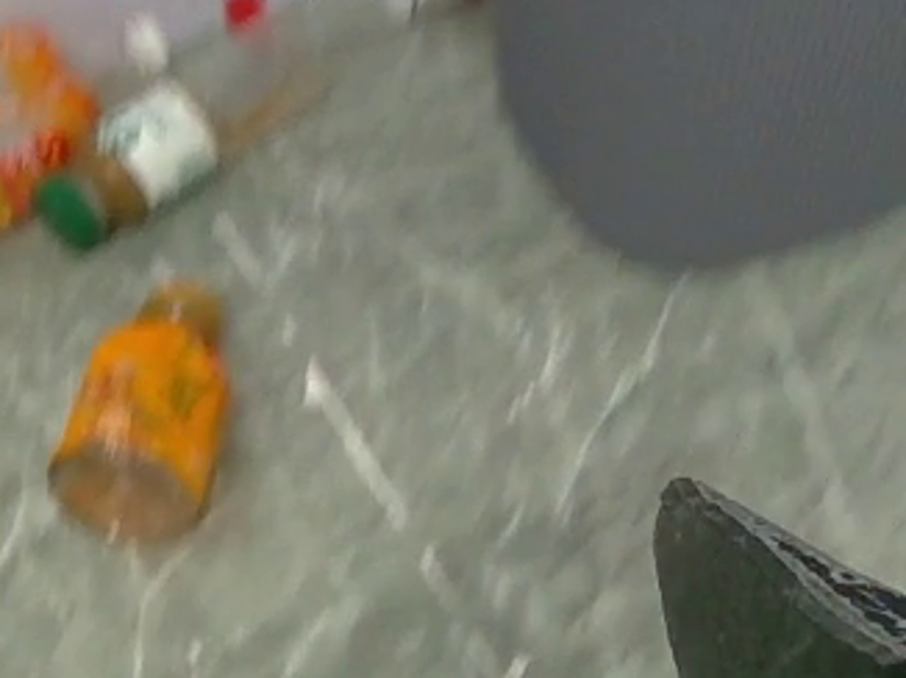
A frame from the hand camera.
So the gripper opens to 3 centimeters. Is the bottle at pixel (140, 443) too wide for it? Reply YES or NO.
YES
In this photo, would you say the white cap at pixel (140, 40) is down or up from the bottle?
up
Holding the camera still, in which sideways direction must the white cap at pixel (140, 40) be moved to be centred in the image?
right
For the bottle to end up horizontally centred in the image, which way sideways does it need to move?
right
